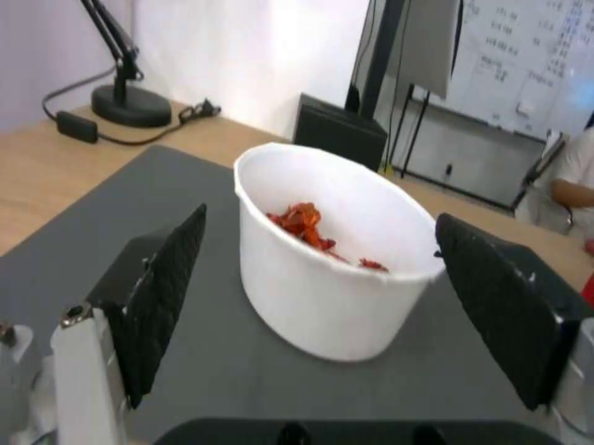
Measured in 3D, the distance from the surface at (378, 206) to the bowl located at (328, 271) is 19.1 centimetres.
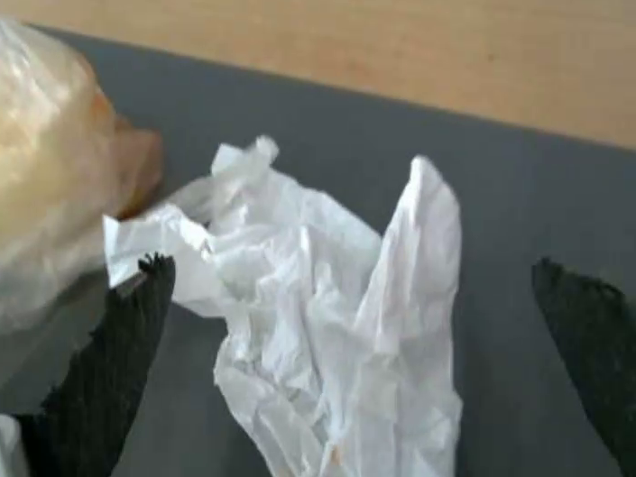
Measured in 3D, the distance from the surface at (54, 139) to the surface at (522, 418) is 16.8 centimetres.
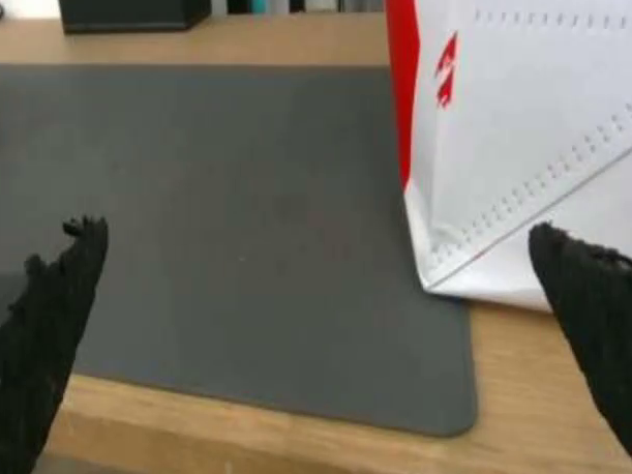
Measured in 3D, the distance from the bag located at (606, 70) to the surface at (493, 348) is 9.8 centimetres.
